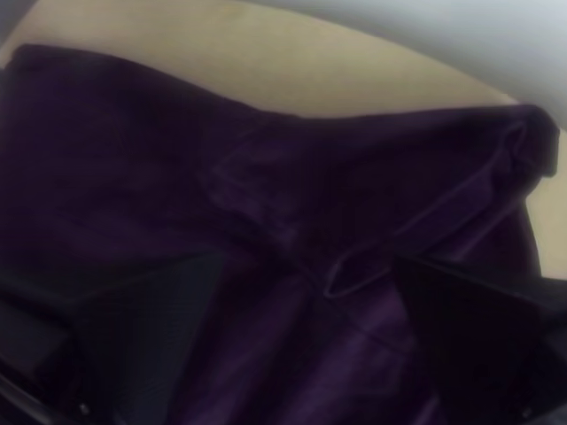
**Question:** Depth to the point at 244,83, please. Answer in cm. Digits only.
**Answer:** 17.4

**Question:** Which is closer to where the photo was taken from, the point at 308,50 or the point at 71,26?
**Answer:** point at 308,50

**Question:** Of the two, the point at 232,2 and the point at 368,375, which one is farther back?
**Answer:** point at 232,2

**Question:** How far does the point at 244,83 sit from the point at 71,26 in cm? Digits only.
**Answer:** 29.6

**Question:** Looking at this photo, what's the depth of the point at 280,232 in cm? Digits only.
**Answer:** 13.9

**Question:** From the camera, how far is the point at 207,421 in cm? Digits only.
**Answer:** 12.0

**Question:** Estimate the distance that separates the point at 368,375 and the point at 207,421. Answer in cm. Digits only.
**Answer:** 8.1

